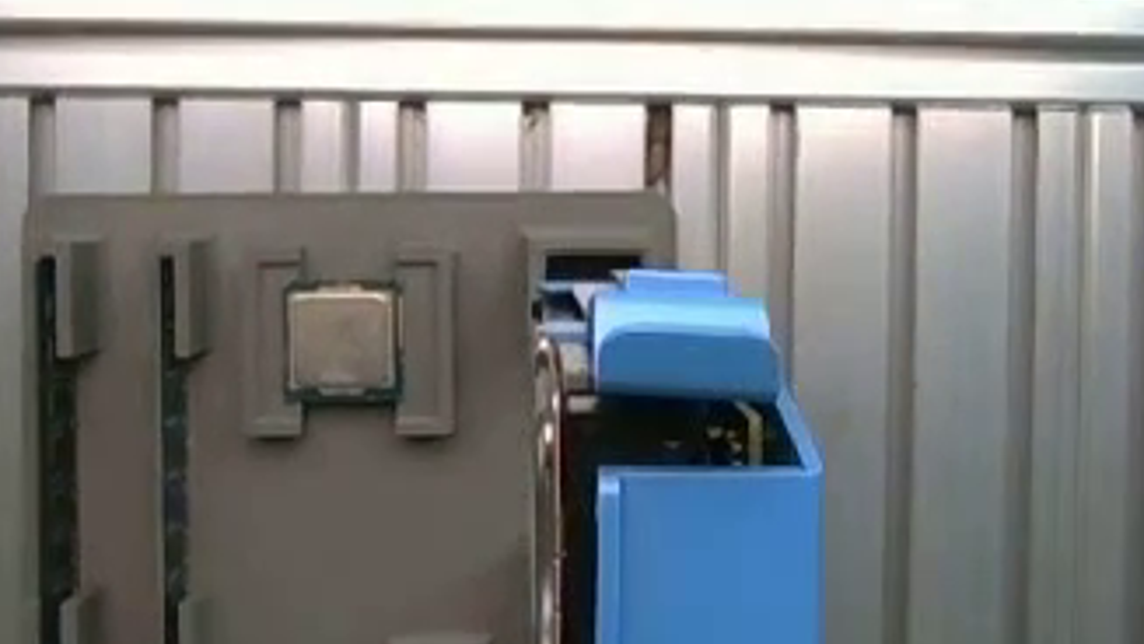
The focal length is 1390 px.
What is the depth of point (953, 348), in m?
0.452
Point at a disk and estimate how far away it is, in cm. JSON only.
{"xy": [704, 568], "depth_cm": 11.4}
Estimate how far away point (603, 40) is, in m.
0.449
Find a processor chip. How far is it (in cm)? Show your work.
Location: (337, 344)
Opposite edges: (341, 285), (341, 400)
Apparent size = 400 - 285 = 115 px
True size ≈ 3.6 cm
Distance = focal length * true size / apparent size = 1390 * 3.6 / 115 = 43.5 cm
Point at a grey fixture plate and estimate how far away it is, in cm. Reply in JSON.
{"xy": [334, 568], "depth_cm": 44.0}
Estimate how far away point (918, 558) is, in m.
0.452
